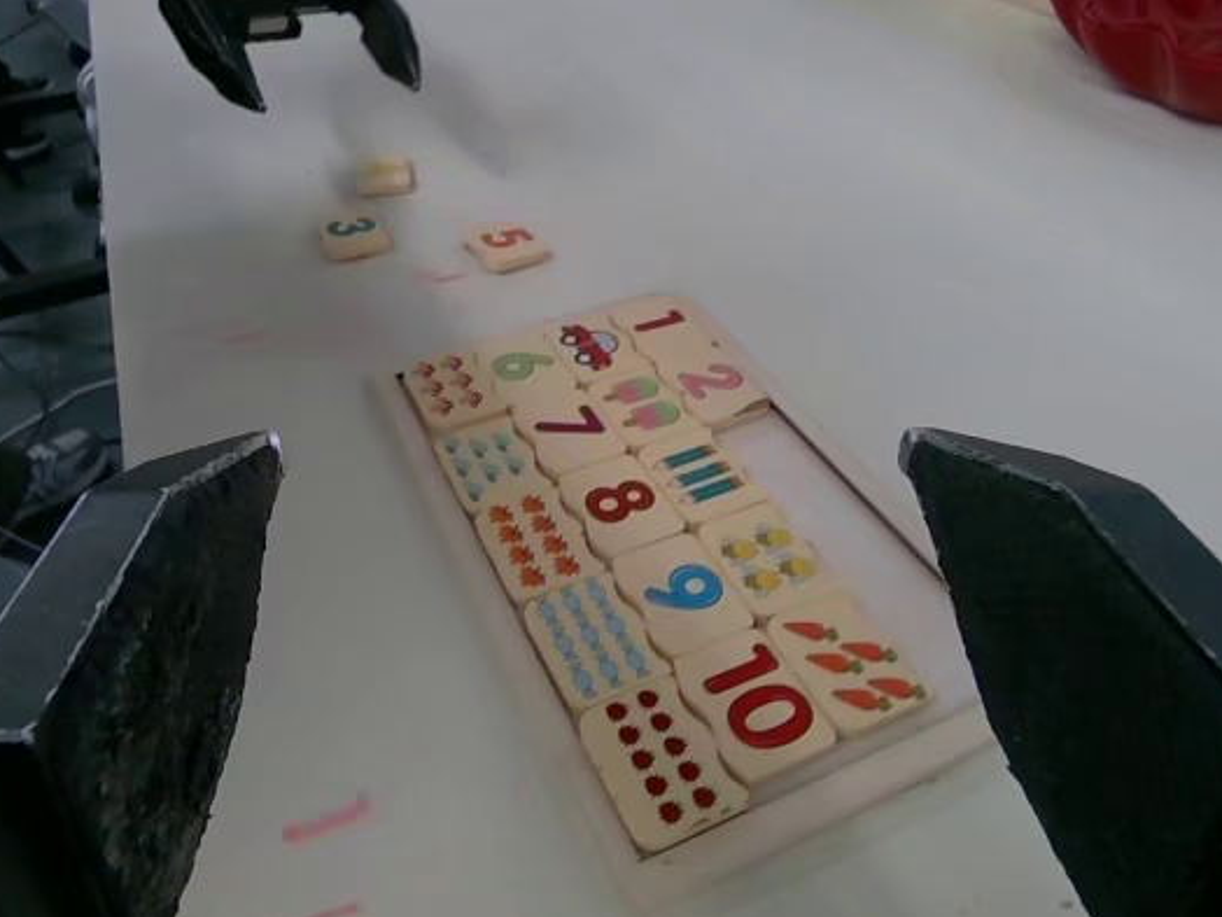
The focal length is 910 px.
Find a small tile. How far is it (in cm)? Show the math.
Location: (654, 757)
Opposite edges: (628, 693), (696, 831)
Size in pixels = sqrt((696 - 628)^2 + (831 - 693)^2) = 154 px
Real size: about 3.5 cm
Distance = focal length * real size / size in pixels = 910 * 3.5 / 154 = 20.7 cm
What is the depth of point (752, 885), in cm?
19.3
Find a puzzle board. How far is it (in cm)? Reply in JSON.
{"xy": [721, 549], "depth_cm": 25.9}
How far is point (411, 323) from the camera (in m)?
0.359
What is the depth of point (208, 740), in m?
0.078
